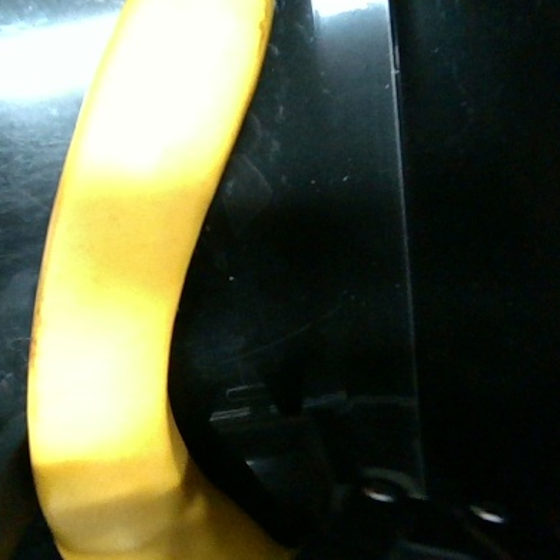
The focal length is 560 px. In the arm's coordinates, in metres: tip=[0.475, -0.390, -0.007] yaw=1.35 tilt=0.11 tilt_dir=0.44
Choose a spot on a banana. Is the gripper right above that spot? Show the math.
Banana: pixel (123, 491)
Going straight down, the gripper lands at: (177, 432)
Error right in the picture ≈ -0.011 m
Error up in the picture ≈ 0.010 m, ignoring height (the point only appears below the landing spot because of the viewpoint)
Picture right, in the arm's axes = (cos(yaw), sin(yaw)) = (cos(1.35), sin(1.35)) = (0.219, 0.976)
Picture up, in the arm's axes = (-sin(yaw), cos(yaw)) = (-0.976, 0.219)
Move = error right × picture right + error up × picture up = -0.011 × (0.219, 0.976) + 0.010 × (-0.976, 0.219) = (-0.012, -0.009) m
Goal = tip + move = (0.475, -0.390) + (-0.012, -0.009) = (0.463, -0.399) m
Distance to move = √((-0.012)² + (-0.009)²) = 0.015 m
Lined up (within 0.02 m)? 0.015 < 0.02, so yes
